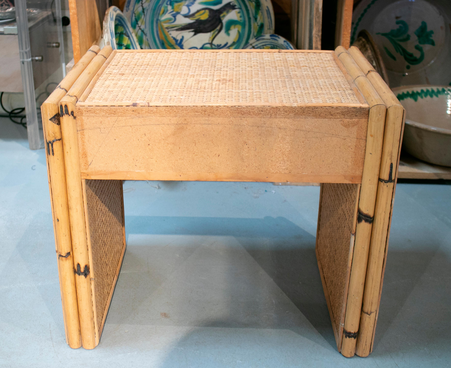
Is the table side panel @ x=222, y=144 less than 20 inches away from where the picture was taken? Return JSON.
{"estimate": false}
Distance of the woven cane tabletop @ x=221, y=80 from the lens? Measure in inches. Return JSON.
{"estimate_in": 47.7}
Can you tell how far point x=283, y=218 is from the camera? Measure in inches. Return JSON.
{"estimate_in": 67.1}
Find the depth of point x=330, y=169. Measure in inches. Return JSON.
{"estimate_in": 44.4}
nearer the camera? point x=267, y=163 or point x=278, y=292
Return JSON.
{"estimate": "point x=267, y=163"}
